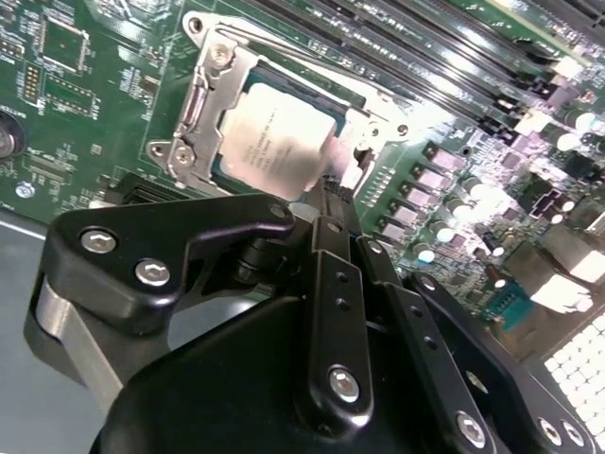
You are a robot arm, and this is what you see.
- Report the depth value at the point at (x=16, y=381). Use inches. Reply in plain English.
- Looking through the camera, the point at (x=16, y=381) is about 9.0 inches away.
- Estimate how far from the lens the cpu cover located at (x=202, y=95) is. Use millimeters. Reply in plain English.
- The cpu cover located at (x=202, y=95) appears at a camera distance of 150 millimeters.
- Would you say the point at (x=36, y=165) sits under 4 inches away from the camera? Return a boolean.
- False
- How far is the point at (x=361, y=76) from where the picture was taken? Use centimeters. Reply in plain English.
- From the lens, the point at (x=361, y=76) is about 15.1 centimeters away.
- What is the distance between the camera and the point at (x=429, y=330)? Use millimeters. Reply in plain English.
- Seen from the camera, the point at (x=429, y=330) lies at a depth of 91 millimeters.
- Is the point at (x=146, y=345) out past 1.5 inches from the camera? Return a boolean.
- True
